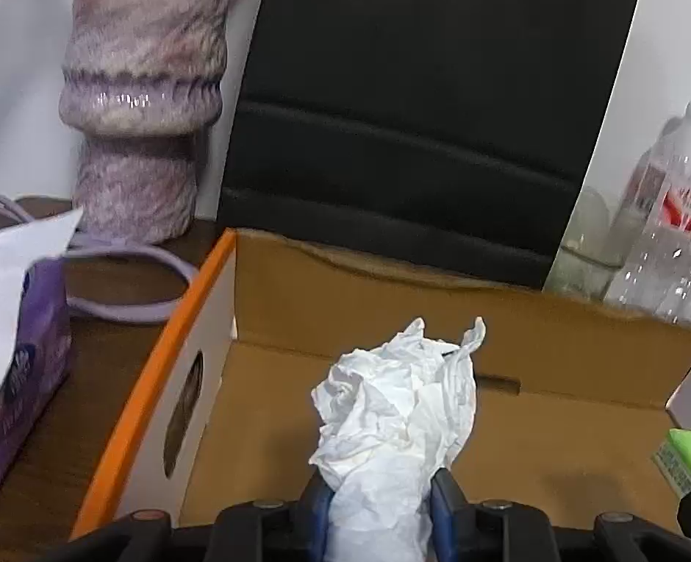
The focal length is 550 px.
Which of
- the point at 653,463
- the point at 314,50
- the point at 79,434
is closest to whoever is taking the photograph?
the point at 79,434

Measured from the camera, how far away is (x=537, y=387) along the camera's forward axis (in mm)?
336

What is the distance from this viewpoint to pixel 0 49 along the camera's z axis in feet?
1.469

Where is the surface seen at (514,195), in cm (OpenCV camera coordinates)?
(12.0, -6.4, 38.1)

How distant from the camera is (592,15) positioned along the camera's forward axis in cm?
32.3

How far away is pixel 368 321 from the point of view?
31.3 cm

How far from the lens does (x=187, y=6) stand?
0.340 metres

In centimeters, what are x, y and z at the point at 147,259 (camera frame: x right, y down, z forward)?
(-14.9, -1.9, 39.6)

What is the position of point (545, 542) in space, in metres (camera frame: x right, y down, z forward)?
(0.033, 0.043, 0.080)

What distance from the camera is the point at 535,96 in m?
0.352

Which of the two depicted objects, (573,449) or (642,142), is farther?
(642,142)

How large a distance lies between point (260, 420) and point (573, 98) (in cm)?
29.4

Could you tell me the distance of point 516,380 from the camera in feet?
1.093

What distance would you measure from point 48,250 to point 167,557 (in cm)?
16.4

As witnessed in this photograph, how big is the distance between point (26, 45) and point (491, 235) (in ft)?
1.569

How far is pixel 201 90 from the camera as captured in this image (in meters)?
0.386

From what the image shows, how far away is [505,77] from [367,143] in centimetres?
10.7

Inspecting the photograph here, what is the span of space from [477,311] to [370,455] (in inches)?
7.78

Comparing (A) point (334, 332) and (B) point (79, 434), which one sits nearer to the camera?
(B) point (79, 434)

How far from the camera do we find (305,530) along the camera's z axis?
0.099m

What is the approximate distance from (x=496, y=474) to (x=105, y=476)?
20.1 centimetres

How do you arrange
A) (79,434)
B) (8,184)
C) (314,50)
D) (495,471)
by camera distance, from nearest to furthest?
(79,434), (495,471), (314,50), (8,184)

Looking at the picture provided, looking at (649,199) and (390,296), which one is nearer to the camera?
(390,296)
